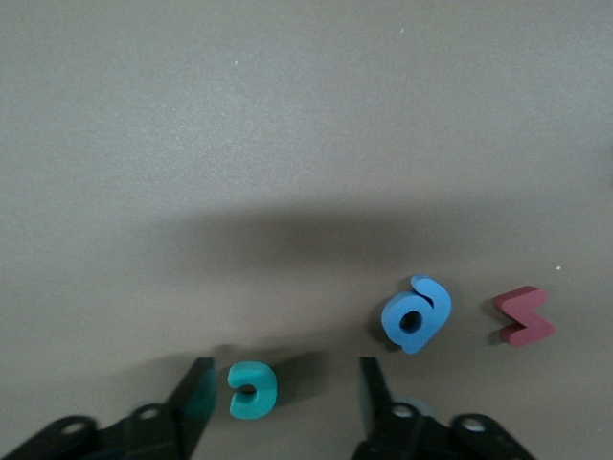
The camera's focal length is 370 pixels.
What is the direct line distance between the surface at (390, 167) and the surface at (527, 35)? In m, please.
A straight line from the surface at (390, 167) to the surface at (527, 35) would be 0.082 m long.
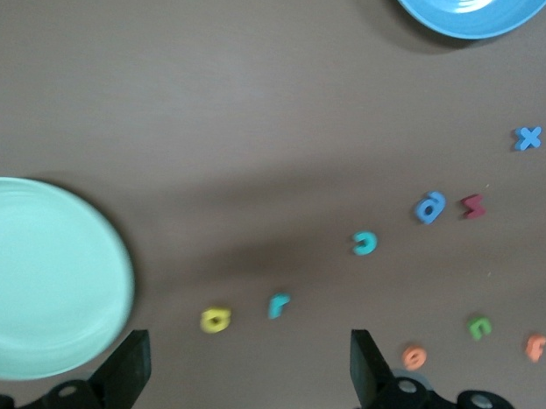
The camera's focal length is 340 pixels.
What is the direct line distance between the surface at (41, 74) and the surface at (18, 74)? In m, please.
A straight line from the surface at (41, 74) to the surface at (18, 74) would be 0.019 m long.
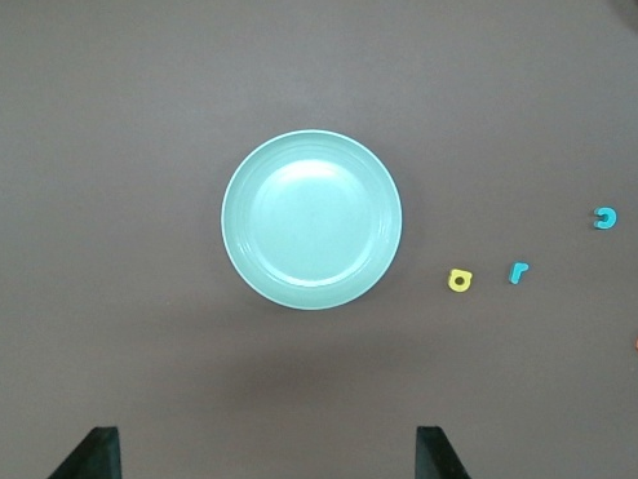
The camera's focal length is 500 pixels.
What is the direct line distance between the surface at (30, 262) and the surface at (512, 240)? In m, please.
A straight line from the surface at (30, 262) to the surface at (512, 240) would be 0.558 m long.
